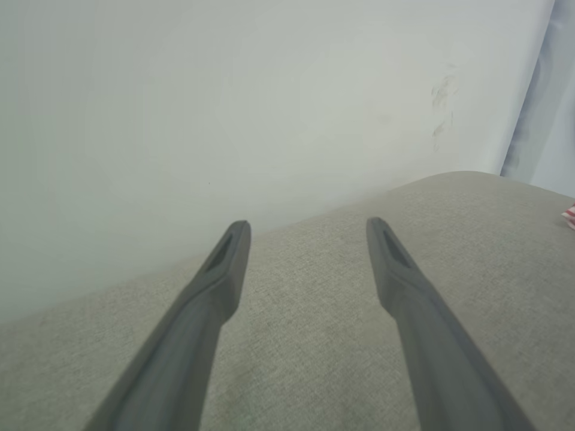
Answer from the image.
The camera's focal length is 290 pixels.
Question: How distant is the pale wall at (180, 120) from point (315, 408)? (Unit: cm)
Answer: 34.3

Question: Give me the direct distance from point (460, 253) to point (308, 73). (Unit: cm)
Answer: 33.5

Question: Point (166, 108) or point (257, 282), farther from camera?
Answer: point (166, 108)

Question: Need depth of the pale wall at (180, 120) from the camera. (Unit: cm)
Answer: 37.4

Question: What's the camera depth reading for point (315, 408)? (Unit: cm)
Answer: 15.1

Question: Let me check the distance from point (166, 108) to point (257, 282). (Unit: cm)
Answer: 24.6

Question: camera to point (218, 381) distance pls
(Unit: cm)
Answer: 17.0

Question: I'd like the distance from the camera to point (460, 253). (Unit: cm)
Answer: 25.8

